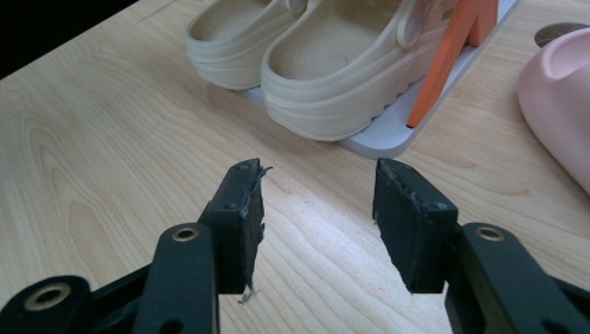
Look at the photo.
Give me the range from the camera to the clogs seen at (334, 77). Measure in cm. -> ~18.9 cm
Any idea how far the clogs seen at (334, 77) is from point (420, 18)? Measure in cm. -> ~7.6 cm
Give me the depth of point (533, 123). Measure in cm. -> ~20.1 cm
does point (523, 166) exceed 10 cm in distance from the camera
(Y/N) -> Y
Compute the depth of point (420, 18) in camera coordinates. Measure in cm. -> ~20.3 cm
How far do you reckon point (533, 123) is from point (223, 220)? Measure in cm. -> ~22.4 cm
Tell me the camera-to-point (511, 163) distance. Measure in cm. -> ~20.1 cm
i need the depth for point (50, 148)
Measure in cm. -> ~31.4 cm
